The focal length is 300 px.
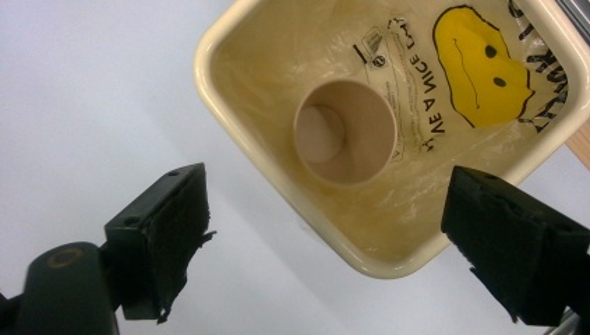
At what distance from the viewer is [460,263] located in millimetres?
303

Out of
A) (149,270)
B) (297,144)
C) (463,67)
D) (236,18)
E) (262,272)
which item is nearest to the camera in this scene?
(149,270)

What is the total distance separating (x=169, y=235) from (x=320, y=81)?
0.771 ft

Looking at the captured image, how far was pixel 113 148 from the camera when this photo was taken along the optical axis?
289 mm

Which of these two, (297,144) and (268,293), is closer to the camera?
(297,144)

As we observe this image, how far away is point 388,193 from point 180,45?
9.11 inches

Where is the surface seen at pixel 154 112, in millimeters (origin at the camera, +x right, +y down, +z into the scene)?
(-134, -53, 289)

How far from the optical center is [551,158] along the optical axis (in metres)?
0.300

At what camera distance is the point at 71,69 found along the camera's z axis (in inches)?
11.21

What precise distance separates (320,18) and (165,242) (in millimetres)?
206

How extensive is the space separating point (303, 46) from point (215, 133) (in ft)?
0.375

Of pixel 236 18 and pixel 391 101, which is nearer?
pixel 236 18

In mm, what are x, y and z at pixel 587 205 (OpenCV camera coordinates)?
(295, 39, 303)

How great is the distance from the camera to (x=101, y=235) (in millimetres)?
293

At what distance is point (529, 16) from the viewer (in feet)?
0.493

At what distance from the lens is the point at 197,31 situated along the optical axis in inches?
11.25

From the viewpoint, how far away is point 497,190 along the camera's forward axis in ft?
0.246
